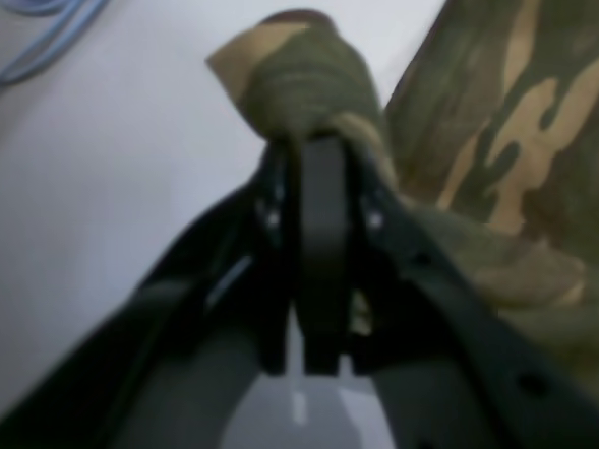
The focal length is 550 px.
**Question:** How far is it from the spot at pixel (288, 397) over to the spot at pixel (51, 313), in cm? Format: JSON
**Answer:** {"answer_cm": 12.7}

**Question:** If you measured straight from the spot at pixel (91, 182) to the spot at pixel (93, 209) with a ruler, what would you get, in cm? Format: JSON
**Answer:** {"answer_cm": 1.4}

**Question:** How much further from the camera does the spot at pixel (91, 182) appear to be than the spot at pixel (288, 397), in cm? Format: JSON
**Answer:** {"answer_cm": 4.9}

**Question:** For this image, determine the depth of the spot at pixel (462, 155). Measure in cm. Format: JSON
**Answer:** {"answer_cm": 21.7}

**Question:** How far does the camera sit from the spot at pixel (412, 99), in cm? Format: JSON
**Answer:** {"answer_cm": 22.4}

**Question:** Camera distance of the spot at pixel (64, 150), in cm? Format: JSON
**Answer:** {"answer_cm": 28.3}

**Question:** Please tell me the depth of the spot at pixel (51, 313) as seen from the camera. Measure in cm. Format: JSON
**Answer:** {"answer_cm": 27.1}

